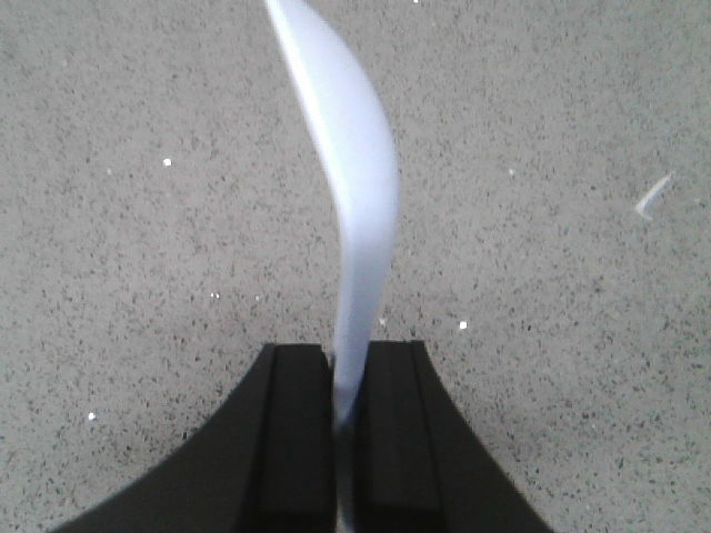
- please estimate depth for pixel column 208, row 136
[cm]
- About 37.3 cm.
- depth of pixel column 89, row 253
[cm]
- Maybe 33.6 cm.
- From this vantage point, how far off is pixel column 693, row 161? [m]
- Around 0.361 m.
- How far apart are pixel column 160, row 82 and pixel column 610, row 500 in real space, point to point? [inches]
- Roughly 14.8 in in a straight line.
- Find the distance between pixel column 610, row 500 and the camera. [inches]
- Pixel column 610, row 500 sits about 10.9 in away.
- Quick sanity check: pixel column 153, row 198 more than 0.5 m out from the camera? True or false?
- False
